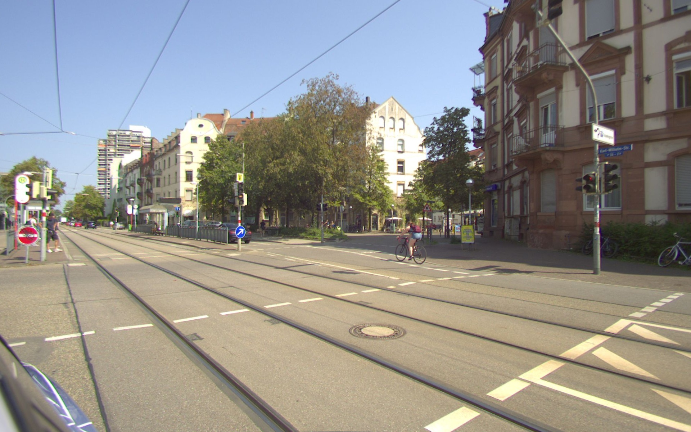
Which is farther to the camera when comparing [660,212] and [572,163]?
[572,163]

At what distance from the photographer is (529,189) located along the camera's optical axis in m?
21.6

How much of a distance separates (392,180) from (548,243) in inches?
1573

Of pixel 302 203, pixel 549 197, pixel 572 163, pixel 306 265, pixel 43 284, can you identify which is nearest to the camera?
pixel 43 284

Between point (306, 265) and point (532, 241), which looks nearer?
point (306, 265)

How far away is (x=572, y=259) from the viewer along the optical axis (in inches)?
544

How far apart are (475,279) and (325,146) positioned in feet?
61.7

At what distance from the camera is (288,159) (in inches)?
1042

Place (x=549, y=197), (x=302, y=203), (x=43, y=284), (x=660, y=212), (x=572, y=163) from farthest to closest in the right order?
(x=302, y=203), (x=549, y=197), (x=572, y=163), (x=660, y=212), (x=43, y=284)

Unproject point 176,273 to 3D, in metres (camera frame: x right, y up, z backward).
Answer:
(-4.78, -1.68, -10.51)

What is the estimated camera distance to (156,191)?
76.5 metres

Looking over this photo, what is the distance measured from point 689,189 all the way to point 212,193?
43425 mm

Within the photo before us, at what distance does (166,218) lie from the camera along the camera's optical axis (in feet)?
108

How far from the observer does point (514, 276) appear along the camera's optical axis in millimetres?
10640

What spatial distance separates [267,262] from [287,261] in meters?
0.81

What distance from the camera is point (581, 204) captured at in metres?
15.9

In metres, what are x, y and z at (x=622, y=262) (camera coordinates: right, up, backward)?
(9.87, -1.62, -12.58)

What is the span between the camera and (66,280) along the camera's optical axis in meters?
9.21

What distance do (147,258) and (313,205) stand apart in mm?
16892

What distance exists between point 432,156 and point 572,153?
14.5m

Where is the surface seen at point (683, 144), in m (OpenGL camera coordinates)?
(12.88, 2.57, -13.45)

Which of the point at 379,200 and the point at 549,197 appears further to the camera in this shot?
the point at 379,200

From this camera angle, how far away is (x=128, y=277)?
978cm
